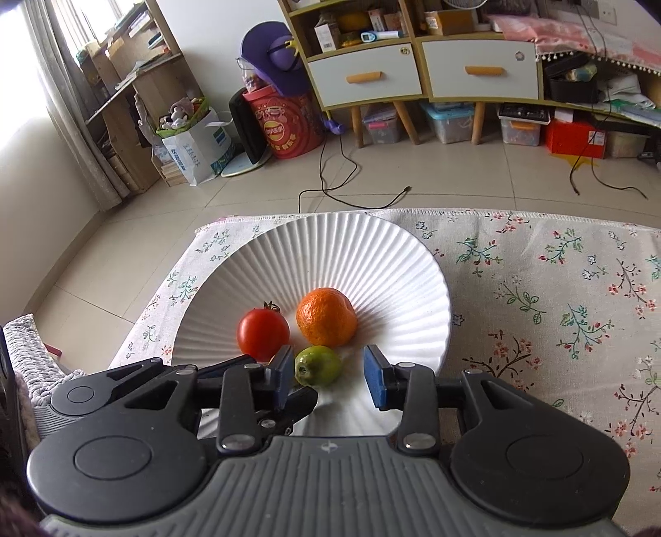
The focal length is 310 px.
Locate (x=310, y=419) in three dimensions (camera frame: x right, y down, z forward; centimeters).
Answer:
(-1.1, 8.4, 17.3)

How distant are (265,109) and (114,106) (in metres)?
1.251

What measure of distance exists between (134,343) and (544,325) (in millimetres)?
411

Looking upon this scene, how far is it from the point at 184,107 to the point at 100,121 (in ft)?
2.972

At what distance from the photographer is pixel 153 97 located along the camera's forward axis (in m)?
1.176

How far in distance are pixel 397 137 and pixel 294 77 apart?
454mm

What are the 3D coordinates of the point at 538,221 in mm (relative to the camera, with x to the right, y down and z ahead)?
(193, -54, 229)

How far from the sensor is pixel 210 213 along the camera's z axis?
1182 mm

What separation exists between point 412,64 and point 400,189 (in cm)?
41.5

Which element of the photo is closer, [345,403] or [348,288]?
[345,403]

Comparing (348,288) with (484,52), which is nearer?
(348,288)

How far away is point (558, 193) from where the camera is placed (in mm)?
661

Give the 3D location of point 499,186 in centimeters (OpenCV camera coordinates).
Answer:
(49.0, -26.7, 75.1)

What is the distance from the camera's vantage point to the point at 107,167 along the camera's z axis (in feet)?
5.133

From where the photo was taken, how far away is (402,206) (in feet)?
2.701

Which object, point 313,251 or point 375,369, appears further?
point 313,251

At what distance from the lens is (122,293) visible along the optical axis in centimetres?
103.6

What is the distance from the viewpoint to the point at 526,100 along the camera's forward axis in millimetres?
686

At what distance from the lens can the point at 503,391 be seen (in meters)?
0.073

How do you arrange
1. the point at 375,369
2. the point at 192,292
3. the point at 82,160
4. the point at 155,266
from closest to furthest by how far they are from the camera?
the point at 375,369 → the point at 192,292 → the point at 155,266 → the point at 82,160

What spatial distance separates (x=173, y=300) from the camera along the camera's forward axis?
1.098 ft

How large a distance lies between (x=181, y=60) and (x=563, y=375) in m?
1.869

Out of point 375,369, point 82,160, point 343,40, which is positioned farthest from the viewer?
point 82,160
